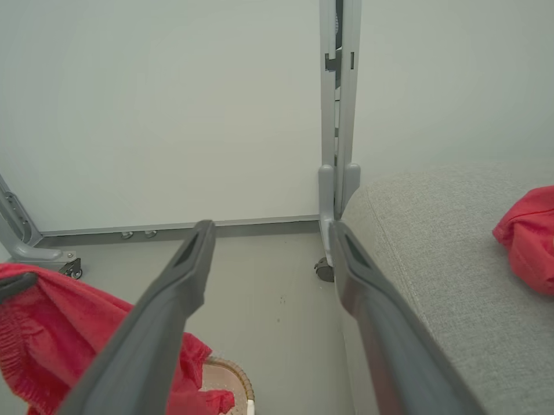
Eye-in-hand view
larger camera distance the surface at [32, 286] or the surface at [228, 170] = The surface at [228, 170].
depth at the surface at [348, 174] = 29.8 inches.
the surface at [115, 233]/the surface at [240, 112] closer to camera = The surface at [240, 112].
line length the surface at [32, 286] to the surface at [240, 112] = 23.2 inches.
viewer distance to the surface at [486, 116] = 26.9 inches.
Distance (the surface at [283, 148], the surface at [228, 170]) = 6.4 inches.
